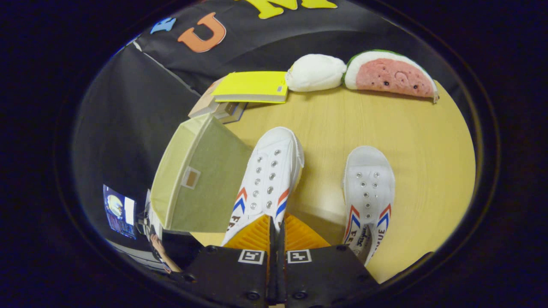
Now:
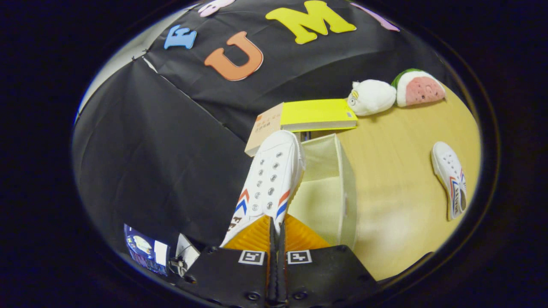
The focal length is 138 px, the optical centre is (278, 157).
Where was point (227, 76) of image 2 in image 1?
[194, 49]
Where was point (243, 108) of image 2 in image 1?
[207, 74]
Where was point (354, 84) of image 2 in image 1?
[303, 57]
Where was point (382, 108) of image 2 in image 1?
[319, 86]
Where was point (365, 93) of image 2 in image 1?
[300, 67]
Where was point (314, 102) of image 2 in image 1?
[254, 74]
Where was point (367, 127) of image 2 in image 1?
[295, 104]
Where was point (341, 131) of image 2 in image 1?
[269, 105]
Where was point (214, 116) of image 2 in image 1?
[185, 81]
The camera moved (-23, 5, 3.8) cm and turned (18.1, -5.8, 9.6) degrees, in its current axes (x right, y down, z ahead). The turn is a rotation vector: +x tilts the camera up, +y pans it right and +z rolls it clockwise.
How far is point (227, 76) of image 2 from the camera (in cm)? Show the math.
Same point in image 1: (194, 49)
Lens distortion: too large to triangulate
Depth ≈ 57.8 cm
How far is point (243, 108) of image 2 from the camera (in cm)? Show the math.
Same point in image 1: (207, 74)
Lens distortion: too large to triangulate
Depth ≈ 74.9 cm
